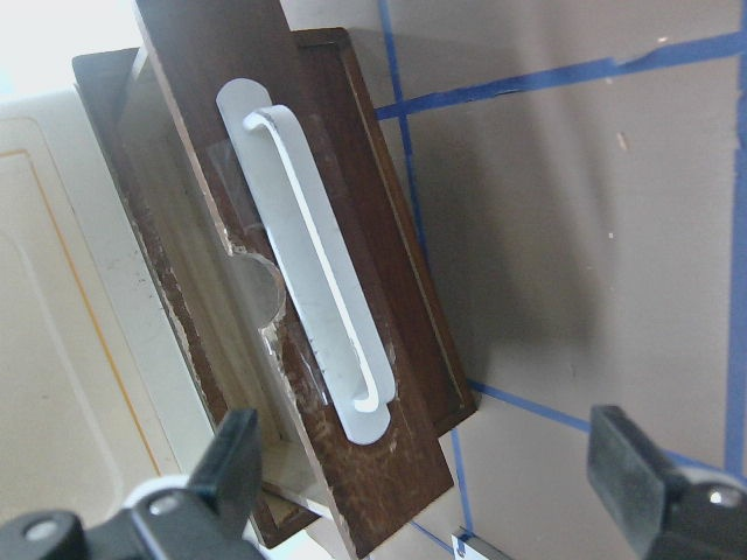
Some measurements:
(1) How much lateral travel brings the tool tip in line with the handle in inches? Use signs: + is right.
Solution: -2.1
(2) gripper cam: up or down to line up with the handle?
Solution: up
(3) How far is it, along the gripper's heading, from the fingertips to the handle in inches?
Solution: 5.3
